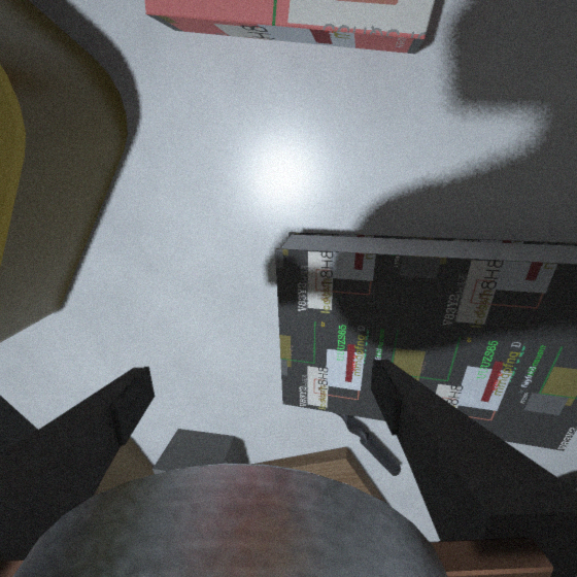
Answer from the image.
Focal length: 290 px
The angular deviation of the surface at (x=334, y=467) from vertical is 89 deg.
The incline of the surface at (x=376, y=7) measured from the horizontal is 0 deg.
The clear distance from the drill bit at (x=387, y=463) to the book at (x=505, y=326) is 10 mm.
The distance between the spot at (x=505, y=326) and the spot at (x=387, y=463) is 171 mm.
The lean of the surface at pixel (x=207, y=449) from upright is 0 deg.
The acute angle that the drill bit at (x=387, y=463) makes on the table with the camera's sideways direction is 48 deg.
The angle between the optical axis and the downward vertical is 30 deg.
